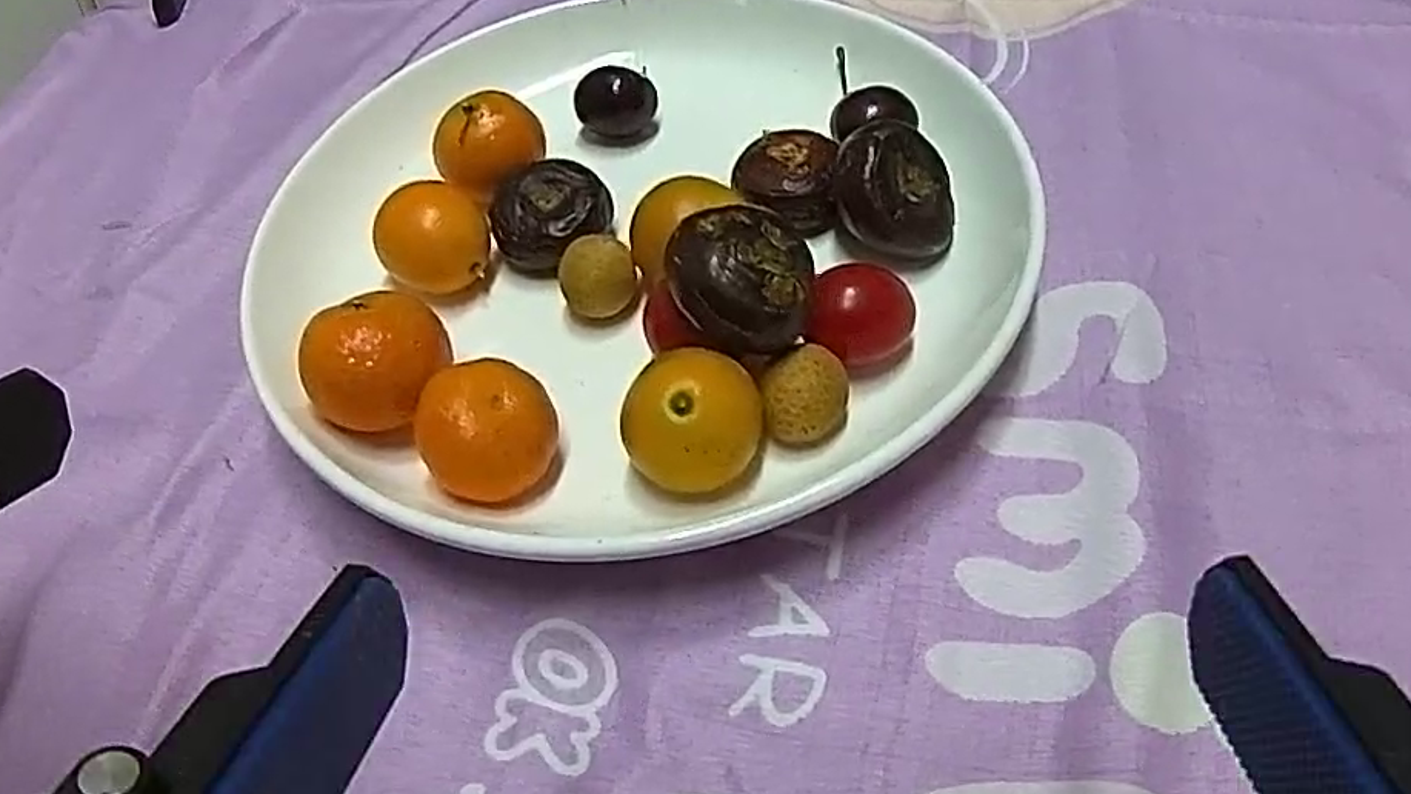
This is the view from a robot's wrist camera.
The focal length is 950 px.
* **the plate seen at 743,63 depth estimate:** 0.37 metres
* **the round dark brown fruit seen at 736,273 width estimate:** 0.04 metres
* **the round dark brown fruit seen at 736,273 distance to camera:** 0.24 metres
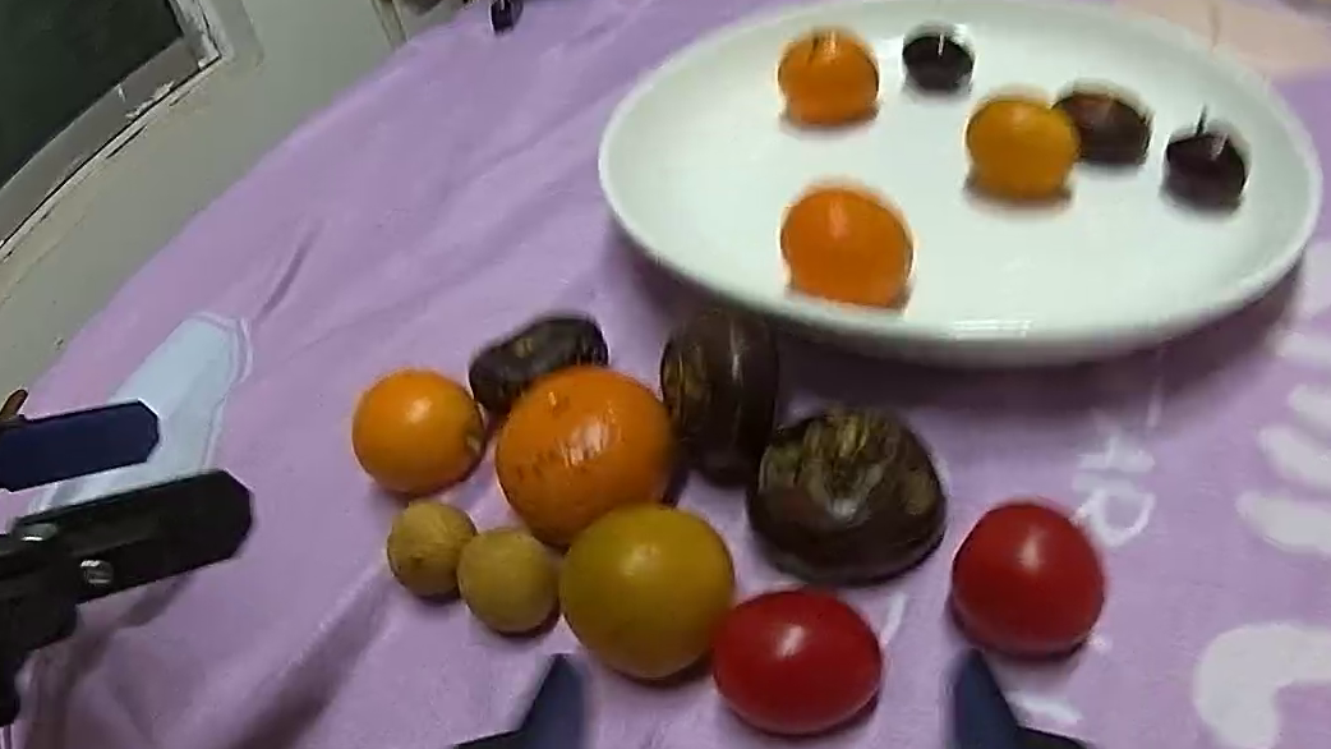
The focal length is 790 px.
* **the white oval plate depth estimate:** 0.29 metres
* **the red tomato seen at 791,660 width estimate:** 0.03 metres
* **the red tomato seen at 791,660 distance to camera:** 0.14 metres
